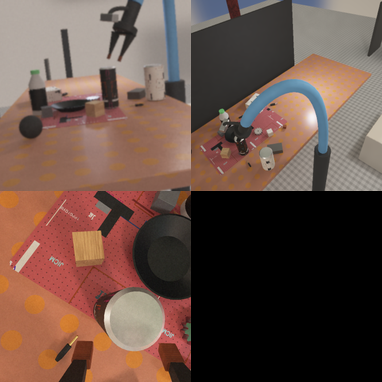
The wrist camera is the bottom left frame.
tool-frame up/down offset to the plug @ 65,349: 94 mm down
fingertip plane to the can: 26 mm
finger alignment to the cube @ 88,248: 42 mm to the left / 45 mm up
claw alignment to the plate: 96 mm to the right / 23 mm up
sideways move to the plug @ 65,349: 77 mm to the left
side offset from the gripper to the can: 6 mm to the right
